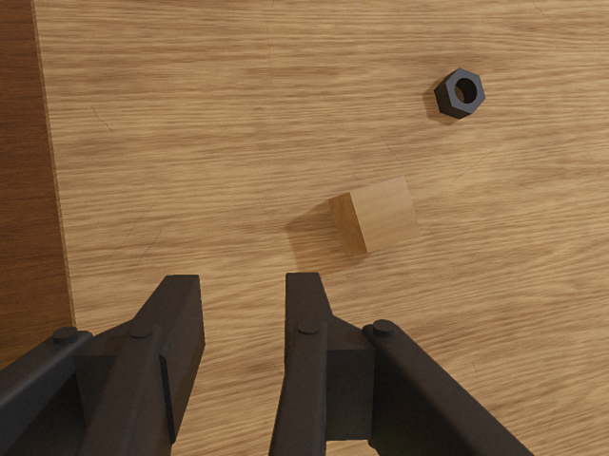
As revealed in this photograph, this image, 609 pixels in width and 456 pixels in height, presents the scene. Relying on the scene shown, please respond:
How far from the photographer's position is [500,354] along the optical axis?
30.8 cm

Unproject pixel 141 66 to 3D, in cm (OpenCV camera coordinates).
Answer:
(-8.6, -8.5, 25.3)

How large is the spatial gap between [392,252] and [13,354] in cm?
87.3

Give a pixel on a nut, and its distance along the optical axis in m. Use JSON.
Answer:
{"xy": [468, 91], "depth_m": 0.306}

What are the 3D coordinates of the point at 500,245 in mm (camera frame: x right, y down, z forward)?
(128, 11, 314)

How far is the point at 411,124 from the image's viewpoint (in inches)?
11.77

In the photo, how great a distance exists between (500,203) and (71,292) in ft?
0.855

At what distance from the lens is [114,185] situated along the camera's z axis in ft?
0.806

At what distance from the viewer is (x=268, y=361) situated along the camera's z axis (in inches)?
10.39

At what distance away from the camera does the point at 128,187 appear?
24.8 centimetres

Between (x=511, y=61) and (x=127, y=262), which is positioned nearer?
(x=127, y=262)

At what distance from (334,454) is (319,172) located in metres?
0.161

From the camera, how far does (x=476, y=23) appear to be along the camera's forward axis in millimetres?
318

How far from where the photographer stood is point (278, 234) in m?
0.270

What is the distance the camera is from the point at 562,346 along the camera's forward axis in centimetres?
32.4

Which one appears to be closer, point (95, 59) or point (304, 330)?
point (304, 330)

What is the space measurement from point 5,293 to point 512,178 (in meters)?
0.914

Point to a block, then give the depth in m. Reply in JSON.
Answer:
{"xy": [375, 217], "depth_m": 0.252}

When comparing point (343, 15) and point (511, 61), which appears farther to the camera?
point (511, 61)
